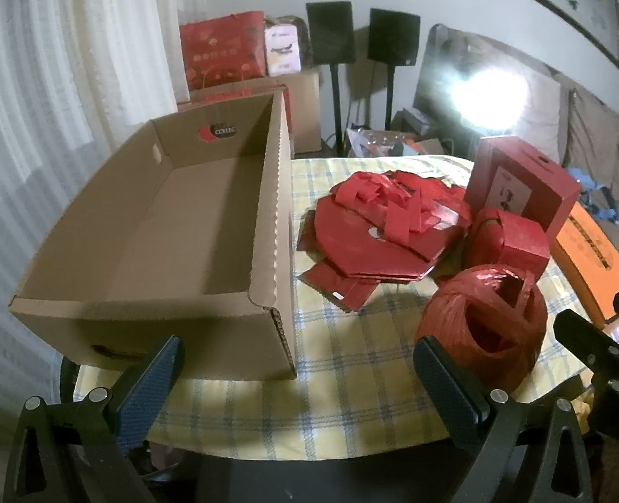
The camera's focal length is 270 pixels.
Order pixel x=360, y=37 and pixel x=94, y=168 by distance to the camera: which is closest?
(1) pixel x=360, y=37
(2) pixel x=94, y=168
2
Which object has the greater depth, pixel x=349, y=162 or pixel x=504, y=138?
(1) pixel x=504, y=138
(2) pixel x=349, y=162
2
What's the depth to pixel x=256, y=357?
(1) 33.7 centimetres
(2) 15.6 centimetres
2
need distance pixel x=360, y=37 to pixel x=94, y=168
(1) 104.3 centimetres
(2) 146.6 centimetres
1
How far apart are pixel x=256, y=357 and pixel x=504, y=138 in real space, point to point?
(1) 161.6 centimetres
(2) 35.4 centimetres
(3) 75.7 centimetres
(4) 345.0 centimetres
2
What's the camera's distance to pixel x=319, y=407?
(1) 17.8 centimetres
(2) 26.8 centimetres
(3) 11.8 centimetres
1
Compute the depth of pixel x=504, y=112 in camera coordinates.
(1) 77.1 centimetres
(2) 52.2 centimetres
2
